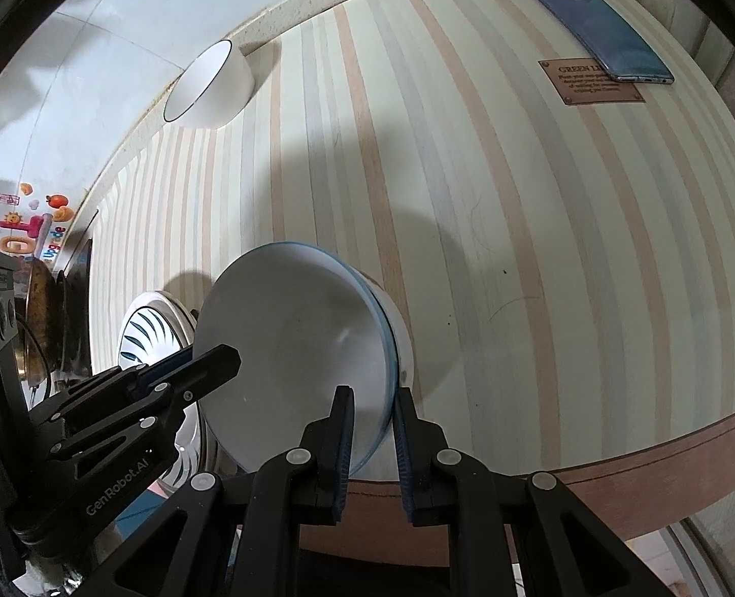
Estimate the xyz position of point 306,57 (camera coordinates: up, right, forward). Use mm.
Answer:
(250, -64, 252)

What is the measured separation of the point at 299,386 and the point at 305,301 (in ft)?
0.16

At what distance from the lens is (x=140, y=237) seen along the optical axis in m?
0.35

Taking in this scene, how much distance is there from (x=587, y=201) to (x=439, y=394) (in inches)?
5.88

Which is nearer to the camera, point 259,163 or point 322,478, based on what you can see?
point 322,478

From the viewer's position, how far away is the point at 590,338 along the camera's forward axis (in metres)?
0.14

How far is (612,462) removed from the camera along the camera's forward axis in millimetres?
128

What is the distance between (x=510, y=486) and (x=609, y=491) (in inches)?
5.84

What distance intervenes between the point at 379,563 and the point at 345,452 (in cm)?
19.2

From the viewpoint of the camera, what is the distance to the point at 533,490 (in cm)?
5.8

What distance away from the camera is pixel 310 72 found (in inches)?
9.66

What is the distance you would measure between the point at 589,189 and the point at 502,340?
11.0 cm

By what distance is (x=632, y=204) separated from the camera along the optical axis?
0.14 m

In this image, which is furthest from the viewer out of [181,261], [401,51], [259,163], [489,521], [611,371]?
[181,261]

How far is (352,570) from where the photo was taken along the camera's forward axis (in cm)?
18.7

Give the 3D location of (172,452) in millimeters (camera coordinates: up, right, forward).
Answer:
(-57, -74, 92)

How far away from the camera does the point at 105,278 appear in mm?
414

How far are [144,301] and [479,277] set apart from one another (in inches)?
11.50

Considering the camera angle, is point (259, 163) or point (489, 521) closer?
point (489, 521)

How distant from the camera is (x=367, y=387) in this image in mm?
152

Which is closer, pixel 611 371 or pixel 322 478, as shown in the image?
pixel 322 478

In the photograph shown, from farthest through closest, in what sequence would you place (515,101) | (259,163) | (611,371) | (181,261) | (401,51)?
1. (181,261)
2. (259,163)
3. (401,51)
4. (515,101)
5. (611,371)

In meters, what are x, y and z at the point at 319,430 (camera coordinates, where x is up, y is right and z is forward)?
(-0.040, -0.015, 0.089)
